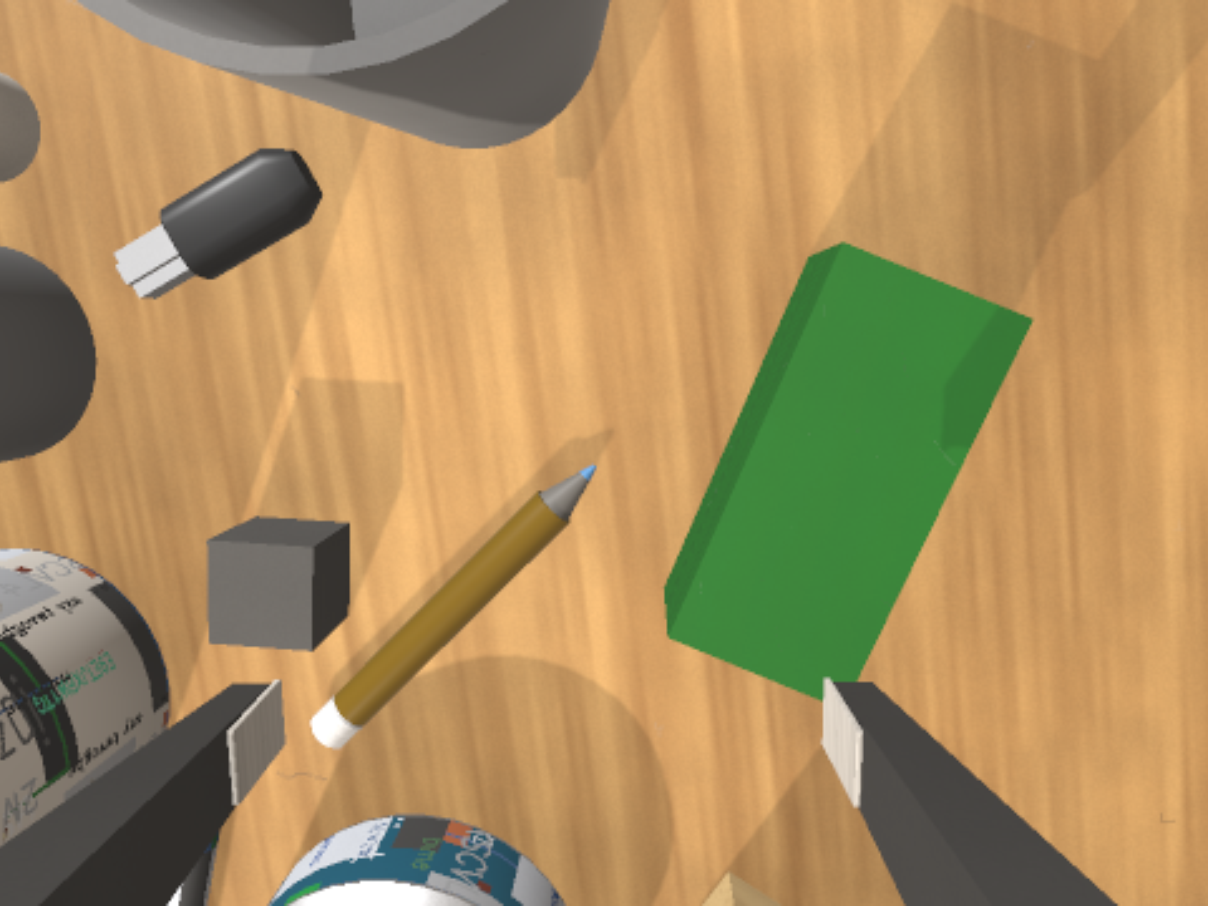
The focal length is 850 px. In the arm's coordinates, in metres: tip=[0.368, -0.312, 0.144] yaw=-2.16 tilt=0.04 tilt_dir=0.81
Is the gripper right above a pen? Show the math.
Pen: pixel (449, 610)
Going straight down, the gripper lands at: (579, 591)
Error right in the image ≈ -0.031 m
Error up in the image ≈ -0.001 m
Image right, in the arm's axes = (cos(yaw), sin(yaw)) = (cos(-2.16), sin(-2.16)) = (-0.556, -0.831)
Image up, in the arm's axes = (-sin(yaw), cos(yaw)) = (0.831, -0.556)
Move = error right × image right + error up × image up = -0.031 × (-0.556, -0.831) + (-0.001) × (0.831, -0.556) = (0.016, 0.026) m
Goal = tip + move = (0.368, -0.312) + (0.016, 0.026) = (0.384, -0.286) m
Length of the move = √(0.016² + 0.026²) = 0.031 m
Lined up (within 0.02 m)? 0.031 ≥ 0.02, so no
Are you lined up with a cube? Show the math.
Cube: pixel (278, 582)
Going straight down, the gripper lands at: (579, 591)
Error right in the image ≈ -0.065 m
Error up in the image ≈ 0.009 m
Image right, in the arm's axes = (cos(yaw), sin(yaw)) = (cos(-2.16), sin(-2.16)) = (-0.556, -0.831)
Image up, in the arm's axes = (-sin(yaw), cos(yaw)) = (0.831, -0.556)
Move = error right × image right + error up × image up = -0.065 × (-0.556, -0.831) + 0.009 × (0.831, -0.556) = (0.044, 0.049) m
Goal = tip + move = (0.368, -0.312) + (0.044, 0.049) = (0.412, -0.263) m
Length of the move = √(0.044² + 0.049²) = 0.066 m
Lined up (within 0.02 m)? 0.066 ≥ 0.02, so no
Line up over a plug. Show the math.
Plug: pixel (222, 222)
Going straight down, the gripper lands at: (579, 591)
Error right in the image ≈ -0.077 m
Error up in the image ≈ 0.089 m
Image right, in the arm's axes = (cos(yaw), sin(yaw)) = (cos(-2.16), sin(-2.16)) = (-0.556, -0.831)
Image up, in the arm's axes = (-sin(yaw), cos(yaw)) = (0.831, -0.556)
Move = error right × image right + error up × image up = -0.077 × (-0.556, -0.831) + 0.089 × (0.831, -0.556) = (0.117, 0.015) m
Goal = tip + move = (0.368, -0.312) + (0.117, 0.015) = (0.485, -0.297) m
Length of the move = √(0.117² + 0.015²) = 0.118 m
Lined up before moving (within 0.02 m)? 0.118 ≥ 0.02, so no
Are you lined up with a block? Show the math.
Block: pixel (836, 469)
Going straight down, the gripper lands at: (579, 591)
Error right in the image ≈ 0.054 m
Error up in the image ≈ 0.036 m
Image right, in the arm's axes = (cos(yaw), sin(yaw)) = (cos(-2.16), sin(-2.16)) = (-0.556, -0.831)
Image up, in the arm's axes = (-sin(yaw), cos(yaw)) = (0.831, -0.556)
Move = error right × image right + error up × image up = 0.054 × (-0.556, -0.831) + 0.036 × (0.831, -0.556) = (0.000, -0.065) m
Goal = tip + move = (0.368, -0.312) + (0.000, -0.065) = (0.368, -0.377) m
Length of the move = √(0.000² + (-0.065)²) = 0.065 m
Lined up (within 0.02 m)? 0.065 ≥ 0.02, so no
